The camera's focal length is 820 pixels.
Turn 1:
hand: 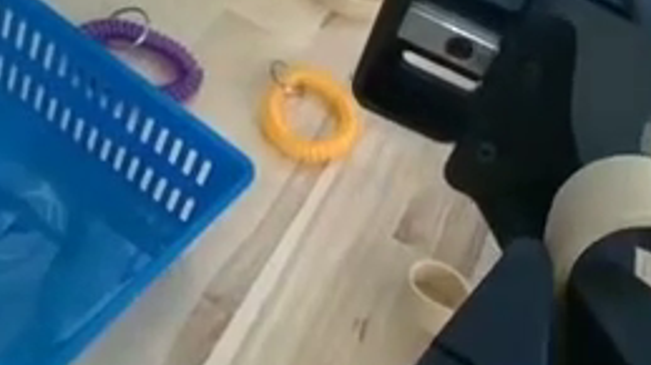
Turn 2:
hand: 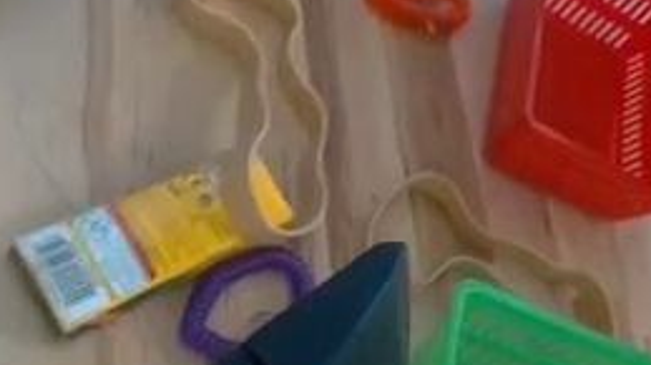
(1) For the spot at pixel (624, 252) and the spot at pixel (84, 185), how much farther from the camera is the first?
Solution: approximately 10.9 cm
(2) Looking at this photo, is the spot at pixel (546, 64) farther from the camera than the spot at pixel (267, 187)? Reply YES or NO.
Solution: YES
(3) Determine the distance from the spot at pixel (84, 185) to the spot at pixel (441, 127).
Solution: approximately 17.5 cm
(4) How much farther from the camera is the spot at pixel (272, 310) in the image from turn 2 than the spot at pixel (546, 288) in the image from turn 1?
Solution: 25.4 cm
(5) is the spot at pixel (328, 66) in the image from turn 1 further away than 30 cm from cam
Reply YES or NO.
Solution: YES
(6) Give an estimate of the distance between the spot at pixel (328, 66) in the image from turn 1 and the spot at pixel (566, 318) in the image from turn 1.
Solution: approximately 36.5 cm
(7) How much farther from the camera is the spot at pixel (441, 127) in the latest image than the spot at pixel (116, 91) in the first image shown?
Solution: 7.8 cm
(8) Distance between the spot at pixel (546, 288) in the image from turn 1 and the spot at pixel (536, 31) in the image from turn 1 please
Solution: approximately 8.8 cm
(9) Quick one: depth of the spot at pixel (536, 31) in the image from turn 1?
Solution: approximately 16.2 cm
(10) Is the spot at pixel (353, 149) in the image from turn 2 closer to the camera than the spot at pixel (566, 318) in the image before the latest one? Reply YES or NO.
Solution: NO
